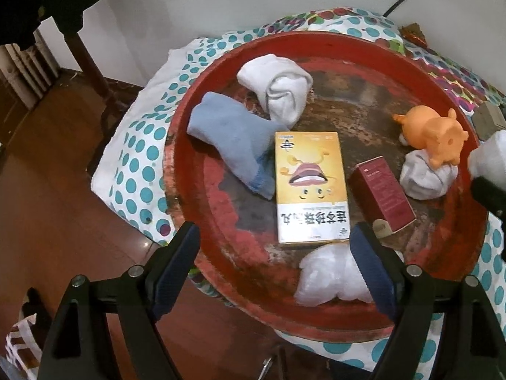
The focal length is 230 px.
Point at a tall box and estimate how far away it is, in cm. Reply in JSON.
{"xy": [311, 187], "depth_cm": 15.9}
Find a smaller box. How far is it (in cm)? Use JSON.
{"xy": [384, 198], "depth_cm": 16.0}
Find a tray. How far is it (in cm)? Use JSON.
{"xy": [188, 121], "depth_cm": 19.2}
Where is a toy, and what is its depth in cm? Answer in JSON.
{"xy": [435, 136], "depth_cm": 15.7}
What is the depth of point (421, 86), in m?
0.24
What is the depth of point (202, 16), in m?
0.51
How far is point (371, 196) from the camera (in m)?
0.17
